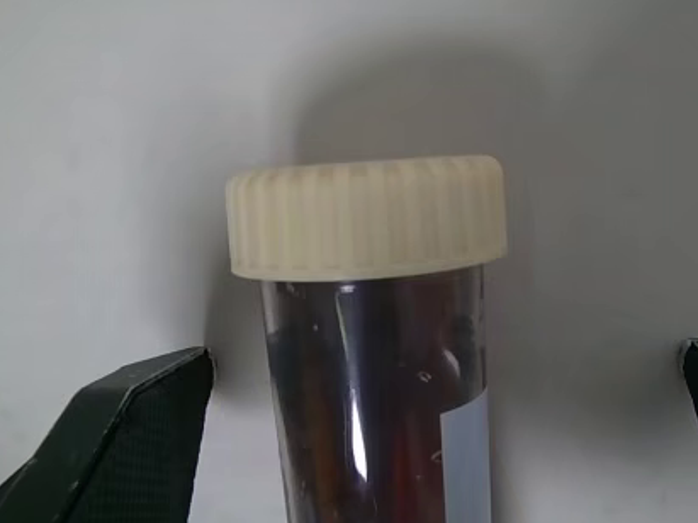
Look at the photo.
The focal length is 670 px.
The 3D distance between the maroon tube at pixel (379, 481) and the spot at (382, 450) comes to 0.004 metres.
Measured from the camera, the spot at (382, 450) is 0.080 metres away.
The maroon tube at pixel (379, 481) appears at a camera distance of 0.080 metres.
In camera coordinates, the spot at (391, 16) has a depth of 0.091 metres.
